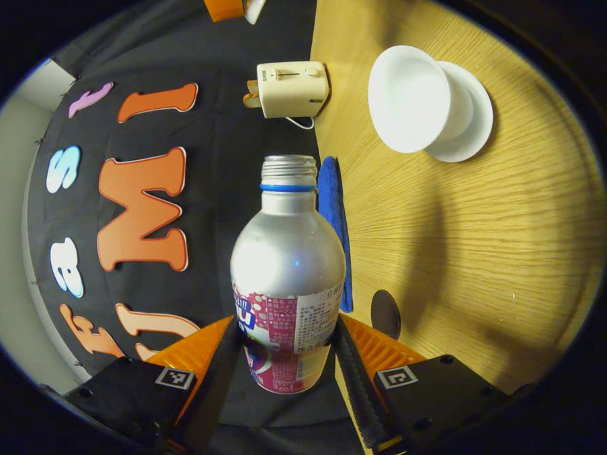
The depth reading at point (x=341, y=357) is 9.5cm.
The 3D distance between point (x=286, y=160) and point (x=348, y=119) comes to 32.8cm.
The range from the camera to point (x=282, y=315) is 8.3cm.
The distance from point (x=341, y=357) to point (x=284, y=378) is 4.1cm.
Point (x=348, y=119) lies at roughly 33.9cm from the camera.
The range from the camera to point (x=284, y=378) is 10.0cm.
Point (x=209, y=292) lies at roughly 48.6cm from the camera.
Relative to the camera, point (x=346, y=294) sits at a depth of 42.6cm.
